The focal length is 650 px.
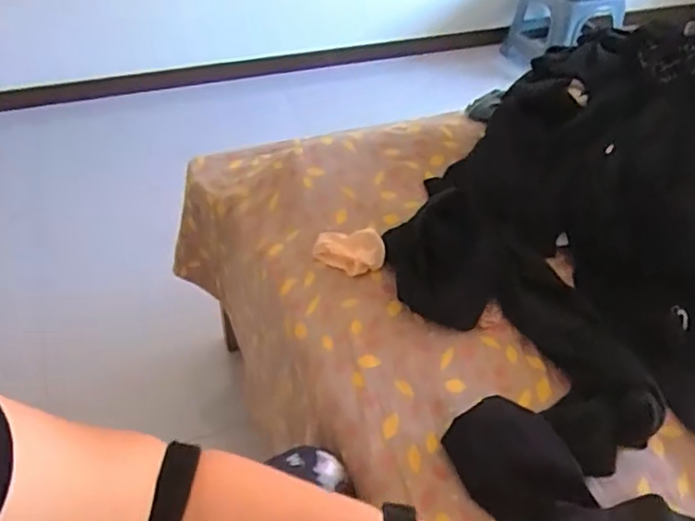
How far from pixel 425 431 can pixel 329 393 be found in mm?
121

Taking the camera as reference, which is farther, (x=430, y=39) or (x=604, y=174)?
(x=430, y=39)

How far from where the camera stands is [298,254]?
0.904 metres

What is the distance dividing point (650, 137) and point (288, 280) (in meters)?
0.527

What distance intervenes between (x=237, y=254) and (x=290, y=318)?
177 millimetres

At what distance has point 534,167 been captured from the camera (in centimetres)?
94.8

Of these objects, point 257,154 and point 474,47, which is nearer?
point 257,154

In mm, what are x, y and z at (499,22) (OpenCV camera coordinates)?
(527, -824, 2244)

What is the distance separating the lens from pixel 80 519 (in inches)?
13.68

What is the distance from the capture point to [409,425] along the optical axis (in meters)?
0.708

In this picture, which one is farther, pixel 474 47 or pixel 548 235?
pixel 474 47

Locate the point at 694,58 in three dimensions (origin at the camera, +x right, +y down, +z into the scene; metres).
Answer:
(0.453, -0.264, 0.844)

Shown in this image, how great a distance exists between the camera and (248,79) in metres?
2.162

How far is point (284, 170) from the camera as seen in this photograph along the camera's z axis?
0.973m

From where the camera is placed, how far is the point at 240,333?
1.120m

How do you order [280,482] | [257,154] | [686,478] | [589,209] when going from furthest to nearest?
[257,154]
[589,209]
[686,478]
[280,482]

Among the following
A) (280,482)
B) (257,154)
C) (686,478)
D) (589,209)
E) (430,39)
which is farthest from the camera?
(430,39)

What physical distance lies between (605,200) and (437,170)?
25.3cm

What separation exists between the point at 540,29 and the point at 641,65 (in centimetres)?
141.2

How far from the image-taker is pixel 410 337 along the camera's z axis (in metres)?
0.800

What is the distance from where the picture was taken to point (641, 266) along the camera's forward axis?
2.756 feet

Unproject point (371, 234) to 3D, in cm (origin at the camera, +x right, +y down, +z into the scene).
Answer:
(3.2, -3.5, 87.4)

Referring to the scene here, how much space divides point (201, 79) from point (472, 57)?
93.1cm
